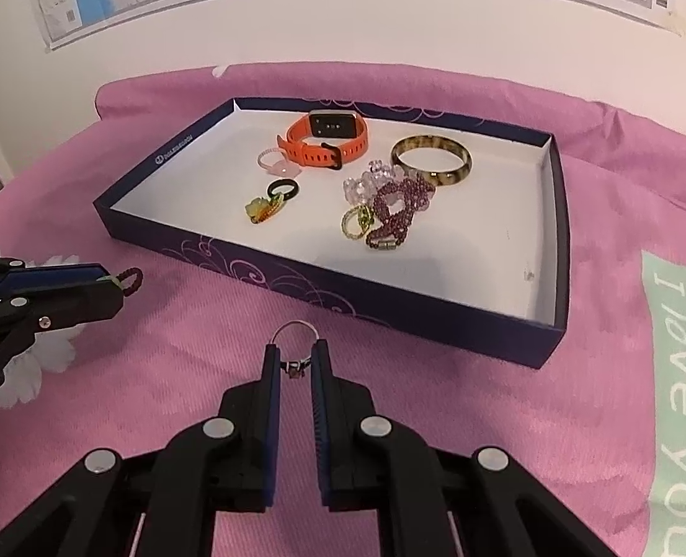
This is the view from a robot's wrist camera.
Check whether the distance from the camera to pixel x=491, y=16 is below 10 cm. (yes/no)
no
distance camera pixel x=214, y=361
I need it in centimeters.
17.4 cm
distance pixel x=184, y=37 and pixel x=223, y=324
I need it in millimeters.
420 mm
